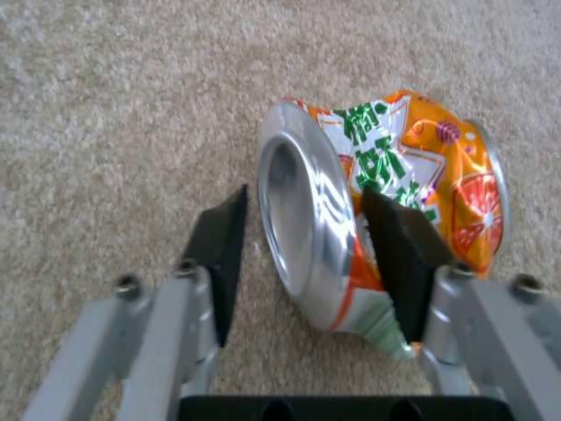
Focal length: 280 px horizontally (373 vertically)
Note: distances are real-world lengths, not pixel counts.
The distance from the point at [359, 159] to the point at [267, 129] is four centimetres.
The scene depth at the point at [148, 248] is twelve centimetres.
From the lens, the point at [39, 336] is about ten centimetres away.
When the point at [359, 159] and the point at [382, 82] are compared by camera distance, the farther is the point at [382, 82].
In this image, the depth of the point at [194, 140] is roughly fourteen centimetres.
